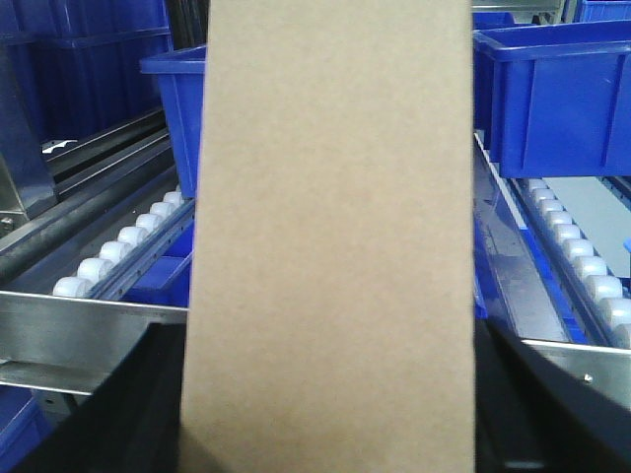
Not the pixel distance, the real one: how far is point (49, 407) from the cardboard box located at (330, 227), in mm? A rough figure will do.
626 mm
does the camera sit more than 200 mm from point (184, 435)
no
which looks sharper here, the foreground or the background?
the background
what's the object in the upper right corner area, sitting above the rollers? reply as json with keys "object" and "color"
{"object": "plastic bin", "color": "blue"}
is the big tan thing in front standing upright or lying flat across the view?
upright in the view
